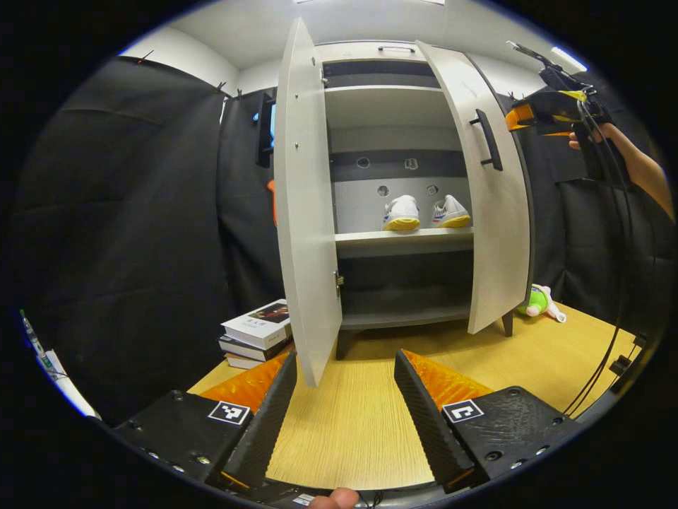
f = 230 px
### depth from camera for the spot at pixel (504, 244)
about 0.325 m

### Depth-wise, how much farther is the spot at pixel (260, 259) than the spot at pixel (323, 332)?
about 0.586 m

### Looking at this photo, what's the depth of the spot at pixel (342, 193)?
about 0.733 m

### Of the spot at pixel (350, 227) and the spot at pixel (478, 160), which lies nearer to the camera?
the spot at pixel (478, 160)

